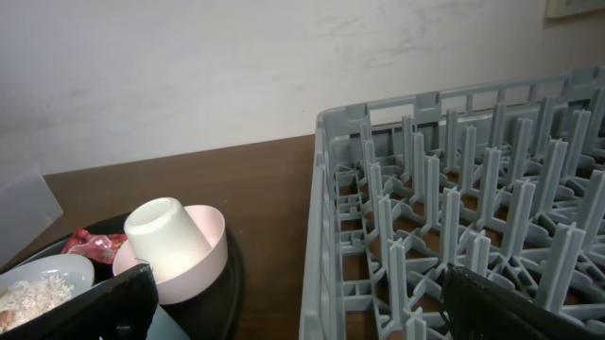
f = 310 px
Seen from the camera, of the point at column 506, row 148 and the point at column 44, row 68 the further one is the point at column 44, row 68.
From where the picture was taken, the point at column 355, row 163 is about 18.1 inches away.
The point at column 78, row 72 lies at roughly 24.0 inches from the camera.
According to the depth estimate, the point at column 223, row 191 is 20.0 inches from the camera.
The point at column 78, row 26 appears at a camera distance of 22.3 inches.
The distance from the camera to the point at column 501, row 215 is 12.7 inches.
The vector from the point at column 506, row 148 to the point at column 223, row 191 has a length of 16.5 inches.
